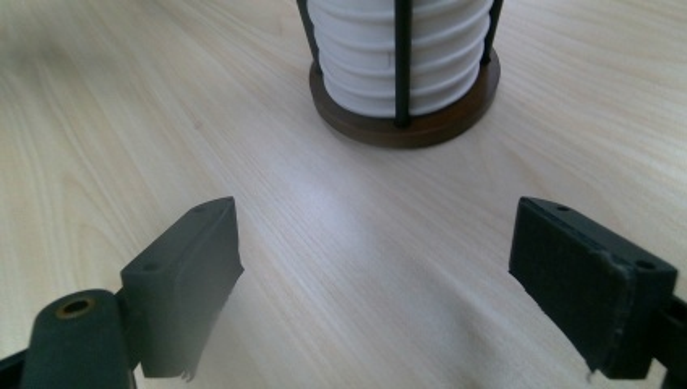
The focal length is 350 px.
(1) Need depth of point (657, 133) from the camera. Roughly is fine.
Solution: 17 cm
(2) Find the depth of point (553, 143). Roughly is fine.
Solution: 17 cm
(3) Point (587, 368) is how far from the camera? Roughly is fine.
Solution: 12 cm
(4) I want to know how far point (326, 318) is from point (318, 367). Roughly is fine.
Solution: 2 cm
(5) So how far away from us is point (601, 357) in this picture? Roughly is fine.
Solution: 7 cm
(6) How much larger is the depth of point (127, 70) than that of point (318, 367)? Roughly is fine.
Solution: 12 cm
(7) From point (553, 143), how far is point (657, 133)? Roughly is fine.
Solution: 5 cm
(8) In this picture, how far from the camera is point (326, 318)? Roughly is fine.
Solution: 14 cm
